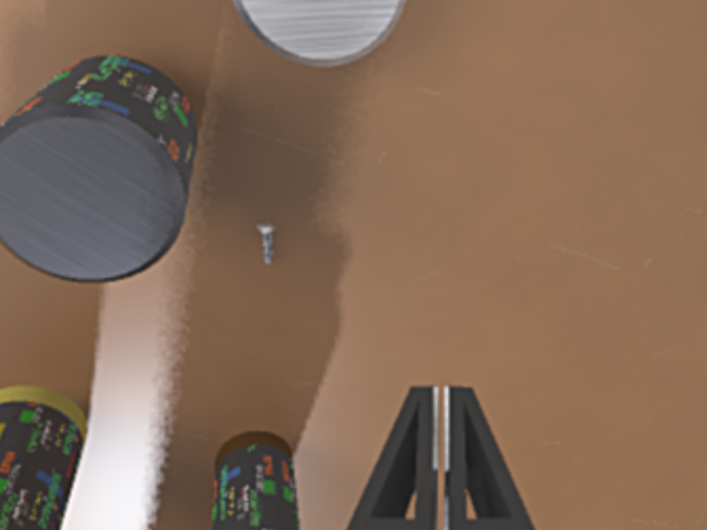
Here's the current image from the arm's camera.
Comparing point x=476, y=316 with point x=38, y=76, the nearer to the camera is point x=38, y=76.
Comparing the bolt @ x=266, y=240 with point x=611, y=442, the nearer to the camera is the bolt @ x=266, y=240.
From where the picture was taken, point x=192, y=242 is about 41.5 cm away.
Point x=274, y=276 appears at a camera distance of 43.2 cm.
